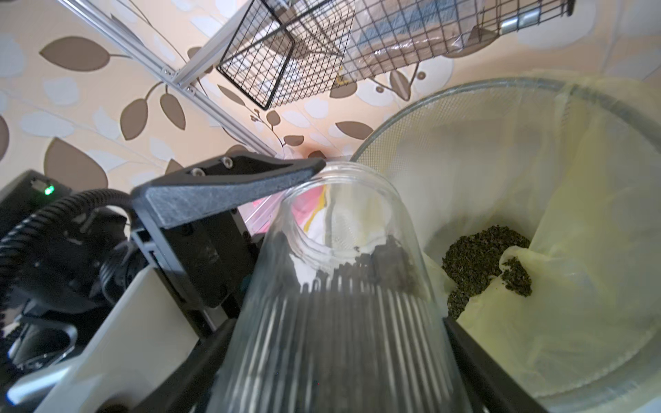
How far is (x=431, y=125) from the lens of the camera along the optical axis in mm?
280

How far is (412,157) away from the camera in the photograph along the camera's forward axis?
0.319 m

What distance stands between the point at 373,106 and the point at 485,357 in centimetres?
54.0

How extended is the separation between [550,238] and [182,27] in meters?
0.745

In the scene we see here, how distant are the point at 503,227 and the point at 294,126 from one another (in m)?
0.588

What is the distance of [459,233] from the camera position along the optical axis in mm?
419

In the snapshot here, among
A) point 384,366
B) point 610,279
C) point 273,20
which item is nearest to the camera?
point 384,366

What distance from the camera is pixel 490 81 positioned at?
225 millimetres

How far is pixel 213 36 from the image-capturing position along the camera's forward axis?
504mm

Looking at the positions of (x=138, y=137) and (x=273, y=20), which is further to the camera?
(x=138, y=137)

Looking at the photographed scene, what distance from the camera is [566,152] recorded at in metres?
0.195

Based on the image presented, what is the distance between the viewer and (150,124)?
0.667 metres

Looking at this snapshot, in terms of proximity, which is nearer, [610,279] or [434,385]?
[434,385]

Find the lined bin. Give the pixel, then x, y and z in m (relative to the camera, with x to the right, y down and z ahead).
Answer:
[536, 85], at (0.172, -0.094, 0.199)

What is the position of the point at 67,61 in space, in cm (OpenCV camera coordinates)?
(-63.6, -31.0, 54.6)

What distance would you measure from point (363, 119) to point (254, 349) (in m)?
0.586

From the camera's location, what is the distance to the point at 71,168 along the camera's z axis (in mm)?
555

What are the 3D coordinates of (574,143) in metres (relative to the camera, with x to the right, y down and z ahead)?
(0.191, -0.044, 0.185)
